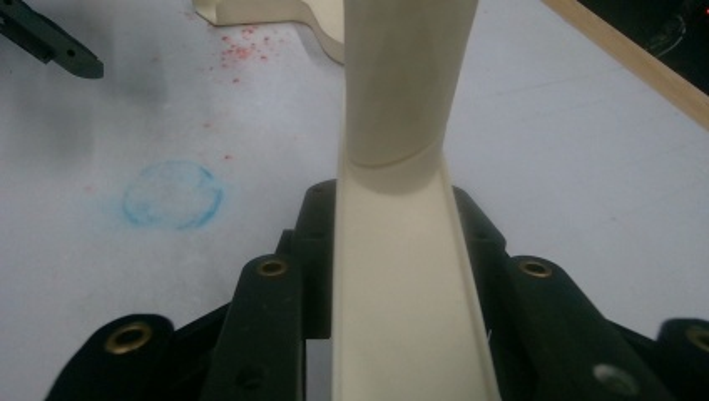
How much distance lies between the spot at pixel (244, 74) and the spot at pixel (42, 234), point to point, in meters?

0.151 m.

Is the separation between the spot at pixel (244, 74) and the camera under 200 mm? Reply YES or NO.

NO.

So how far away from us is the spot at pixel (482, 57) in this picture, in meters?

0.308 m.

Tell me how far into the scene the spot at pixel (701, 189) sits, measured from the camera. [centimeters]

25.1 cm.

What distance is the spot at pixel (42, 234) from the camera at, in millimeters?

168 mm.

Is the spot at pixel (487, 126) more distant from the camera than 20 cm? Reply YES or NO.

YES.

